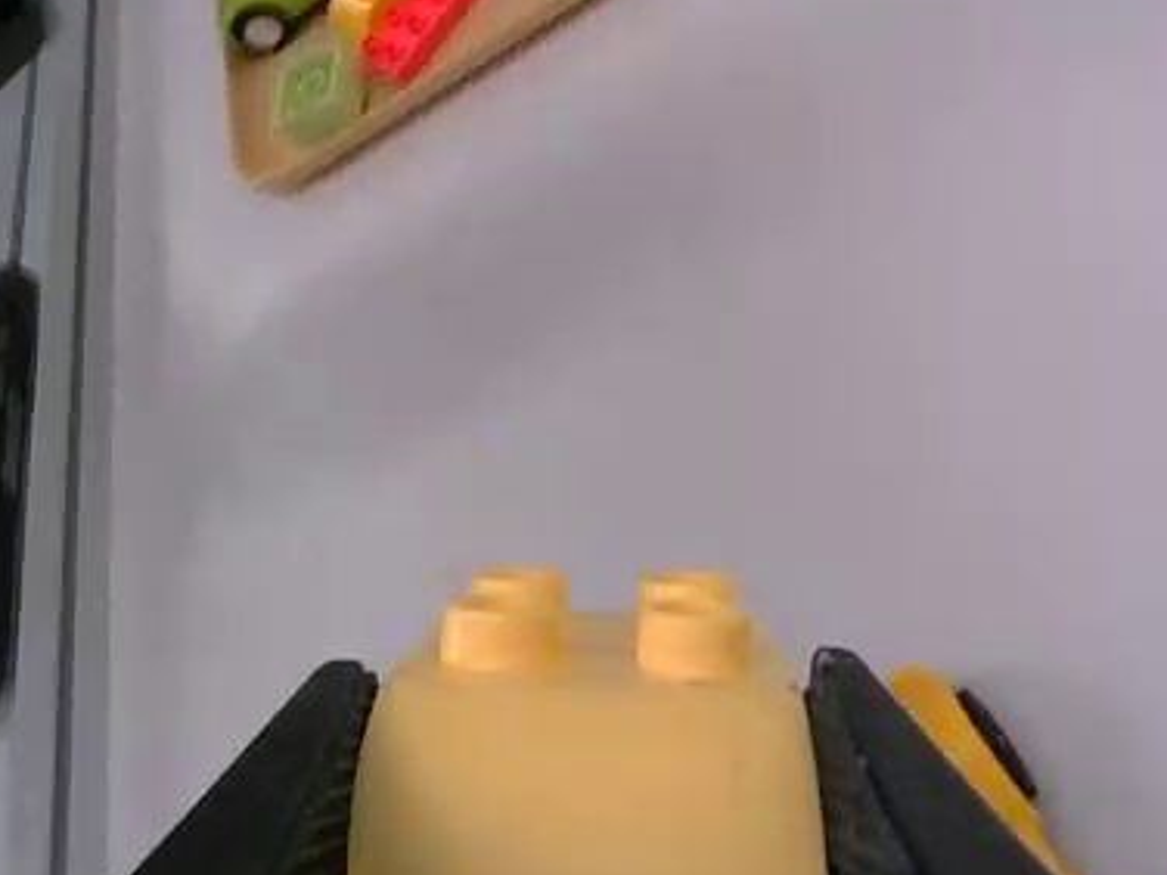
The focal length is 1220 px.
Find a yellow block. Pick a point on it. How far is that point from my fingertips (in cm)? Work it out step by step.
Where the fingertips would meet: at (583, 724), depth ~ 9.5 cm
Yellow block: at (588, 789), depth ~ 7.9 cm
Forward = object depth - fingertip depth = 7.9 - 9.5 = -1.6 cm
Right of the fingertips ~ 0.0 cm
Down from the fingertips ~ -0.1 cm
Distance = sqrt(forward**2 + right**2 + down**2) = sqrt((-1.6)**2 + 0.0**2 + (-0.1)**2) = 1.6 cm
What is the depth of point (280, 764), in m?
0.075
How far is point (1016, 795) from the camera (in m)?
0.257
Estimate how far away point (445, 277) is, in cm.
45.4
